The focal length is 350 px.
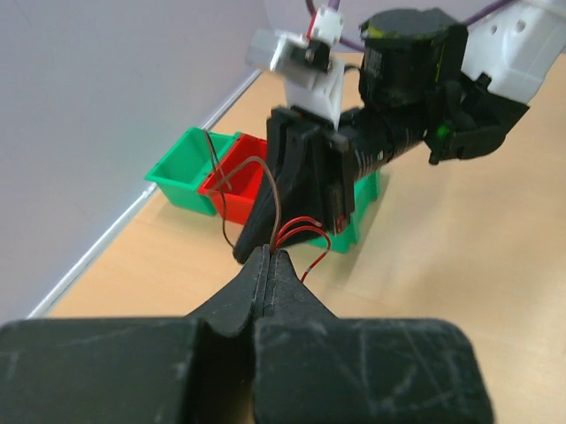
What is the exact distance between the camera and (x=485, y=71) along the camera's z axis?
0.272 metres

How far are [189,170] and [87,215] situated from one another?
19.6cm

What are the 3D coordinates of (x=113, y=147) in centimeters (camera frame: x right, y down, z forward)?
(-31.1, -12.5, 62.1)

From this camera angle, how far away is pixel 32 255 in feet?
1.788

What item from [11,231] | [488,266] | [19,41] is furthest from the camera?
[11,231]

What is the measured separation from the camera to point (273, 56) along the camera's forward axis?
0.222 metres

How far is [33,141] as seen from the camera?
509mm

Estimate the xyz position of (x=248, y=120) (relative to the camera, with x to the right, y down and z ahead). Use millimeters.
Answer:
(-82, -213, 762)

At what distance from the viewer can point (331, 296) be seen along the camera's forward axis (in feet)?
1.470

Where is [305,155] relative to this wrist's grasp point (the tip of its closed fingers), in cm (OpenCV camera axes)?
(2.0, -6.0, 9.7)

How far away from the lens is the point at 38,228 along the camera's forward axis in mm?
544

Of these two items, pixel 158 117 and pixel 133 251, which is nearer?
pixel 133 251

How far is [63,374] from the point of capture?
3.1cm

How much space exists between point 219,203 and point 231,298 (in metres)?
0.456

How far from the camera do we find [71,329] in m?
0.034

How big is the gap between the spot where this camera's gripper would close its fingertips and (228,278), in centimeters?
37.2

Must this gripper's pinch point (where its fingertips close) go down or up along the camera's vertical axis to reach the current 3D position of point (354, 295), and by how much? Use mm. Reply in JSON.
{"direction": "down", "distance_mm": 84}

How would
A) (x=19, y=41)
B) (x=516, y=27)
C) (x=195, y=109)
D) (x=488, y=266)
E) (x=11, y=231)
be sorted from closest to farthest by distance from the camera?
(x=516, y=27) < (x=488, y=266) < (x=19, y=41) < (x=11, y=231) < (x=195, y=109)

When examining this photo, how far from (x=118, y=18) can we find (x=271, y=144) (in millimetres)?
490

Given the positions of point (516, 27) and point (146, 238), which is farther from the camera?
point (146, 238)

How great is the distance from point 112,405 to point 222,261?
0.509m

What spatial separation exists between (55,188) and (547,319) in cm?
69.7

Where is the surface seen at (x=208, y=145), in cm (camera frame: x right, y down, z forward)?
(-15.1, -14.0, 67.5)

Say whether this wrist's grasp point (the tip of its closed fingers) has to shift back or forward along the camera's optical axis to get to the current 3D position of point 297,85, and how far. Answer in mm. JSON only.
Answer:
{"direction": "forward", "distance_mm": 93}

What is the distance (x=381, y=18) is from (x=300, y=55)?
79 mm

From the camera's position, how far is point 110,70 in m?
0.582

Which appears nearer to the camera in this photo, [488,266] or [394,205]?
[488,266]
